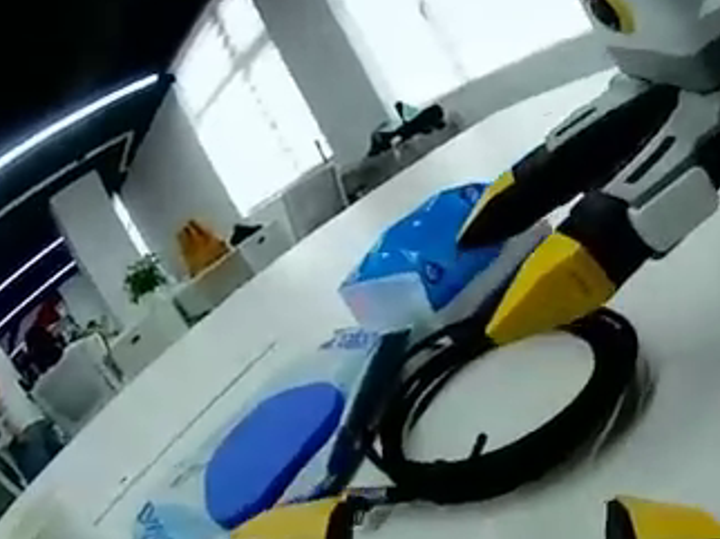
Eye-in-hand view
Which one's further back, point (x=515, y=41) or point (x=347, y=27)? Given point (x=515, y=41) and point (x=347, y=27), the farther one from the lens is point (x=347, y=27).
Could you estimate how far point (x=363, y=14) is from the camera, in m? The estimated depth of point (x=363, y=14) from the camera is 2.92 meters.
If I drew a straight line from point (x=363, y=14) to point (x=515, y=41), how long would it be, in m? Between point (x=363, y=14) and point (x=515, y=41), the distance is 1.14 meters.
Does point (x=392, y=159) lie beyond 1.6 meters of the camera? True or false? true
Work out how far point (x=244, y=191) is from the camera's viewpoint. (Unit: m) From the look of it, point (x=244, y=191) is 4.88 meters from the camera.
In this picture, how far from the camera is point (x=493, y=101), in m? The z-distance from the camera to point (x=493, y=101) is 2.60 meters.
Looking at this photo, what's the depth of point (x=477, y=1), in m? The z-distance from the camera to point (x=477, y=1) is 2.35 meters.
